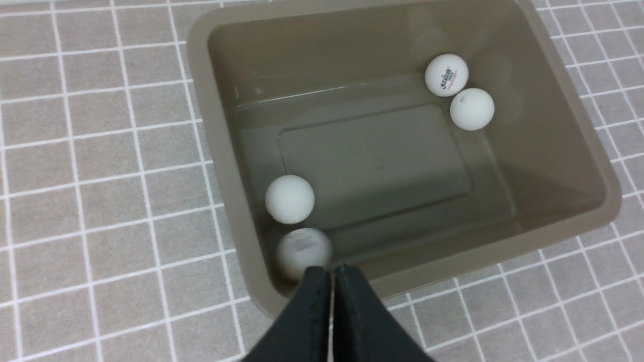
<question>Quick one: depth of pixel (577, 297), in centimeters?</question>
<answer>Approximately 43.3 centimeters.</answer>
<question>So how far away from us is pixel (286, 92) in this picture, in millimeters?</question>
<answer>Approximately 414 millimeters.</answer>
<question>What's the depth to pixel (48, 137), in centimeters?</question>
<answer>Approximately 36.1 centimeters.</answer>
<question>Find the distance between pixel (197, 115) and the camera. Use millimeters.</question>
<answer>Approximately 398 millimeters.</answer>
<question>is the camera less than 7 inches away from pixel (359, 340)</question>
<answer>Yes.</answer>
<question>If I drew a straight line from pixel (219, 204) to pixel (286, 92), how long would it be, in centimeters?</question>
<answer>Approximately 12.0 centimeters.</answer>
